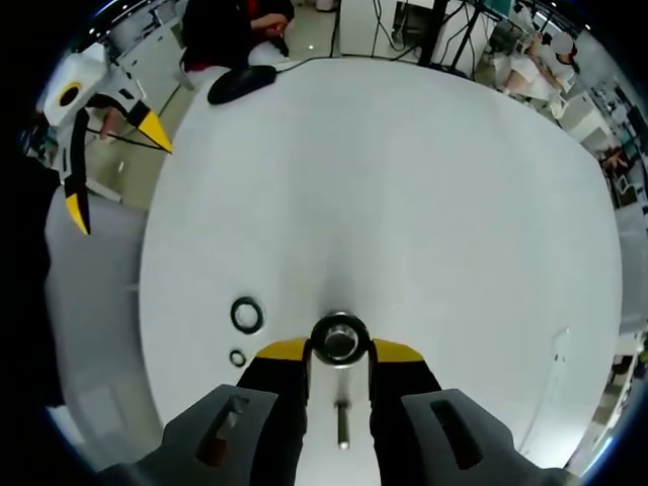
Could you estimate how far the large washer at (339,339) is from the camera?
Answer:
The large washer at (339,339) sits 12.5 cm from the camera.
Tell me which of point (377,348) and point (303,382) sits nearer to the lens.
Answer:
Depth-wise, of point (377,348) and point (303,382), the nearer is point (303,382).
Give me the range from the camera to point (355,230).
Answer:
Along the camera's viewing axis, point (355,230) is 19.3 cm out.
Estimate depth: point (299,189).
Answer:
The z-distance from the camera to point (299,189) is 20.4 cm.
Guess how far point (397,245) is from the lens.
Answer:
The range from the camera to point (397,245) is 18.9 cm.
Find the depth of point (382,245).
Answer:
From the look of it, point (382,245) is 19.0 cm from the camera.
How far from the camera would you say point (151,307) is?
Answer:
The distance from the camera to point (151,307) is 18.5 cm.
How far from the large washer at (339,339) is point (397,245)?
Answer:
The estimated distance from the large washer at (339,339) to point (397,245) is 10.3 cm.
